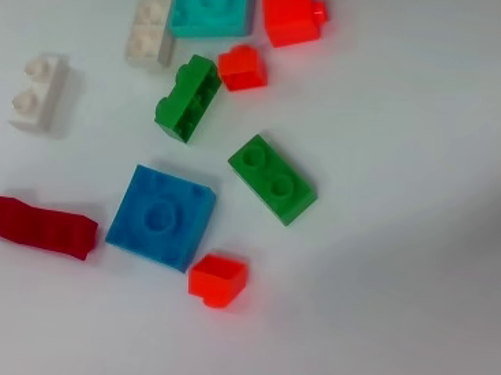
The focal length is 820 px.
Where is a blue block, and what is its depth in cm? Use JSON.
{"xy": [161, 218], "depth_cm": 30.1}
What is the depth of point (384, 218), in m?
0.285
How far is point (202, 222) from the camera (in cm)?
29.9
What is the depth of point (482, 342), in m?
0.259
